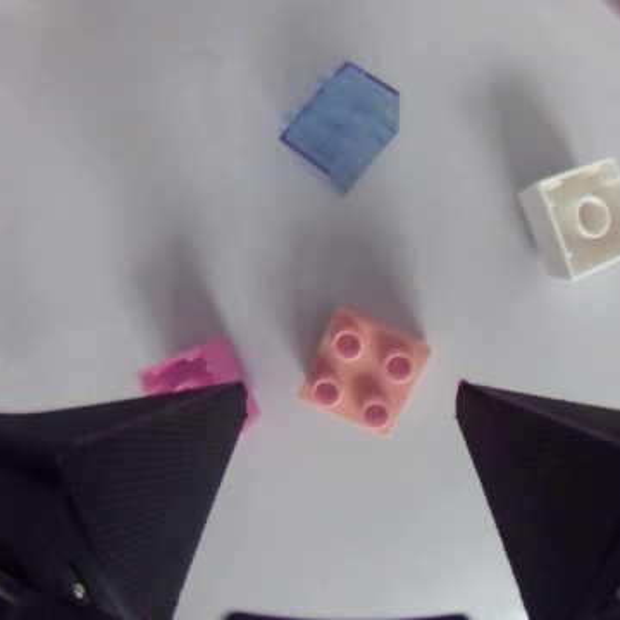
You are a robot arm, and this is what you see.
<question>I need the single-stud brick at (x=584, y=217) at the four-stud brick at (x=364, y=372). Do I move it left or right in the picture?</question>
<answer>left</answer>
<question>Compared with the four-stud brick at (x=364, y=372), is the single-stud brick at (x=584, y=217) down or up in the picture?</question>
<answer>up</answer>
<question>Is the four-stud brick at (x=364, y=372) too wide for fingers limited to a 60 mm opening? Reply YES or NO.</question>
<answer>NO</answer>
